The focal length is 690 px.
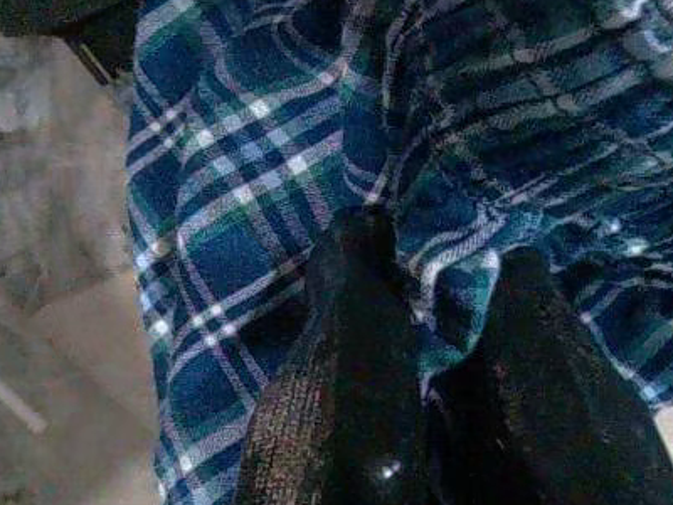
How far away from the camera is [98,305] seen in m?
0.99

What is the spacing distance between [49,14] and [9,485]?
0.62 m

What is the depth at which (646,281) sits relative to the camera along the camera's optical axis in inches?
3.61

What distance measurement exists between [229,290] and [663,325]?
65 mm

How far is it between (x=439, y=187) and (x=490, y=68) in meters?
0.01

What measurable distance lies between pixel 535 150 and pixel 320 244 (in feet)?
0.09

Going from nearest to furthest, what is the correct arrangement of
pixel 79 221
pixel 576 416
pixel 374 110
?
pixel 576 416 < pixel 374 110 < pixel 79 221

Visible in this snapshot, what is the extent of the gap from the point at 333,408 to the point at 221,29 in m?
0.09

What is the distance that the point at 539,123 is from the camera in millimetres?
65

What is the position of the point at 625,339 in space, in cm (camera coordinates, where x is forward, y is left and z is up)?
(9.9, -4.3, -1.3)

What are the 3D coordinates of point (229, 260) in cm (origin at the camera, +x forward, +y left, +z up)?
(11.0, 1.7, -0.1)

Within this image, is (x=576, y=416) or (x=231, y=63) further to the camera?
(x=231, y=63)

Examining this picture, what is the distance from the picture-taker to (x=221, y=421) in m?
0.10

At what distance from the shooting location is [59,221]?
108.7cm

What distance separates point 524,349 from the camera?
64mm

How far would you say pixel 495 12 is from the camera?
0.06m

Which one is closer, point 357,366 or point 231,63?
point 357,366

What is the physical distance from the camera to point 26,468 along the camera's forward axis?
35.68 inches

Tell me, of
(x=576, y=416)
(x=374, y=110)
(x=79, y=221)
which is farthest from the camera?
(x=79, y=221)

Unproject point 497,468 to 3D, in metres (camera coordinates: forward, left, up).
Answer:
(0.063, -0.015, -0.020)

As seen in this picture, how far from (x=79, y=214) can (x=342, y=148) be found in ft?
3.45

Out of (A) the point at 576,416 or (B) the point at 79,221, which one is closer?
(A) the point at 576,416

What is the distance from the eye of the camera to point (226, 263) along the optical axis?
11.0 cm
